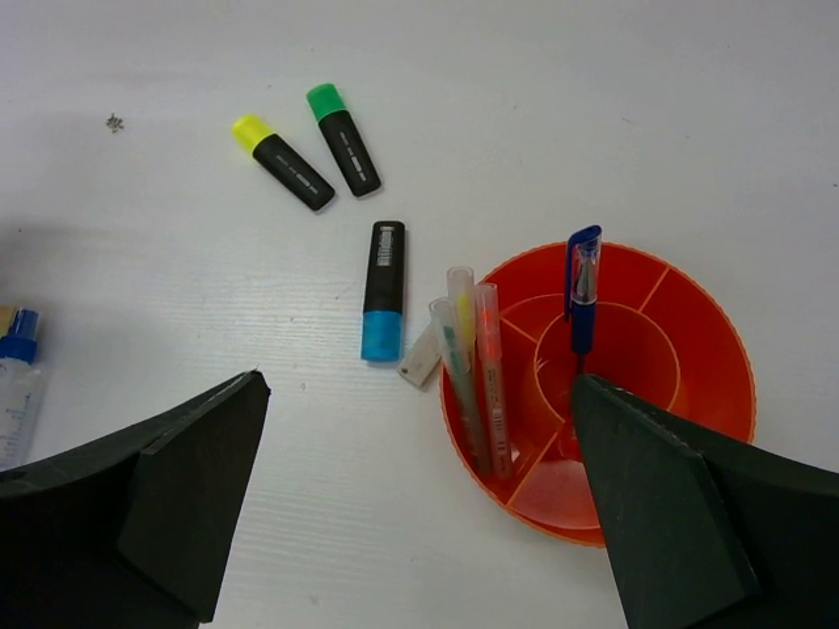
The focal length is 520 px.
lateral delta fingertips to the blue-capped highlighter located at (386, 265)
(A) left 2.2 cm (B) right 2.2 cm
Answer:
A
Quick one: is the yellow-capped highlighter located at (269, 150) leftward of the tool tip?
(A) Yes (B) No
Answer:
A
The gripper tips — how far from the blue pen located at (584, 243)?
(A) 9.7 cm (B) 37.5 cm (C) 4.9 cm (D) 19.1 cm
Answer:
A
